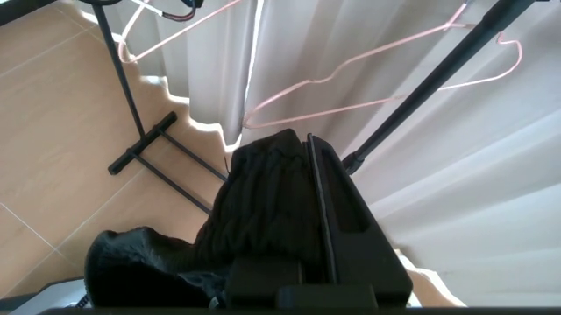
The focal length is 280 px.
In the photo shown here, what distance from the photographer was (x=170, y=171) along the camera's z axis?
129.5 cm

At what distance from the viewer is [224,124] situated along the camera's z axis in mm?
1311

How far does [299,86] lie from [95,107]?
1047mm

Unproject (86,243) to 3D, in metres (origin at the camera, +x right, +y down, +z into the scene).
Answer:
(-0.740, 0.336, 1.088)

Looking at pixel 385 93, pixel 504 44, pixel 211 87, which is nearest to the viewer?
pixel 504 44

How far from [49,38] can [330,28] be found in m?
1.552

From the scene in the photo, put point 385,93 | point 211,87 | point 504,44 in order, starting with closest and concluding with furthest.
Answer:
point 504,44
point 385,93
point 211,87

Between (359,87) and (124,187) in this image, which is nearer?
(359,87)

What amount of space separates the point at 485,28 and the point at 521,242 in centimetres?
82.0

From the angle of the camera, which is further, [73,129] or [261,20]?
[73,129]

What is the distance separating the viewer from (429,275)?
131.5 cm

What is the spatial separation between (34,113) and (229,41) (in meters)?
1.019

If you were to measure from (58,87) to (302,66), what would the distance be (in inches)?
48.69

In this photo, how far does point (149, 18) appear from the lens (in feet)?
3.614

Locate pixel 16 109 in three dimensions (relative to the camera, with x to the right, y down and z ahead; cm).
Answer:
(-116.4, -20.7, 125.4)

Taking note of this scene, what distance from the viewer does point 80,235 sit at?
1099mm

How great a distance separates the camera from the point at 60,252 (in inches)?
41.69

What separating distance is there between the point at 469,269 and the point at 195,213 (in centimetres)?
111.5

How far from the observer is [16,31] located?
1431 mm

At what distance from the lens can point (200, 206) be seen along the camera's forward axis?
1244 mm

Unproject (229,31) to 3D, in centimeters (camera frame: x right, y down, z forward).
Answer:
(-15.3, -38.5, 87.9)

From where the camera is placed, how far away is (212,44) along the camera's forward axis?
0.963 m

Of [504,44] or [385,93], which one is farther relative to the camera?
[385,93]
